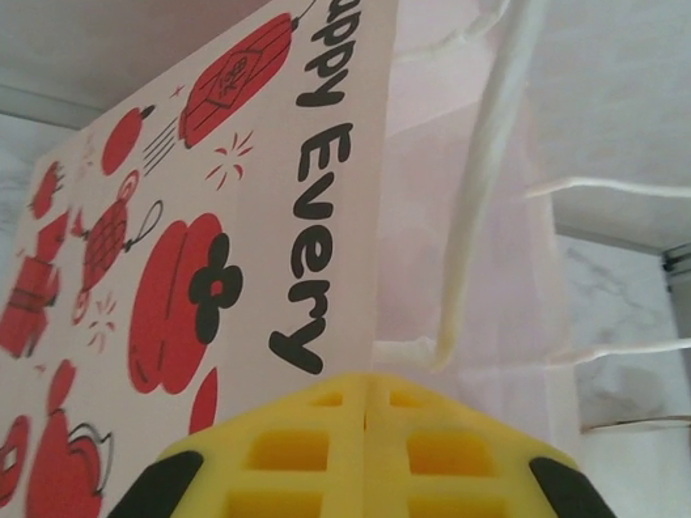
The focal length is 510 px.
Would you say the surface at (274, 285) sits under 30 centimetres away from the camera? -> yep
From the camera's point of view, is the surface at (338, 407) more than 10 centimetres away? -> nope
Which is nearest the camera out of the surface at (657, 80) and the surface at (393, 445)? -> The surface at (393, 445) is closer to the camera.
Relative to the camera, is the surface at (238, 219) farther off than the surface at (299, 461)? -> yep
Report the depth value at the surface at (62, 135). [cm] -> Close to 37.4 centimetres.
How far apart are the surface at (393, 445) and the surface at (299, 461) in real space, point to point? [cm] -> Somewhere around 1.5 centimetres.
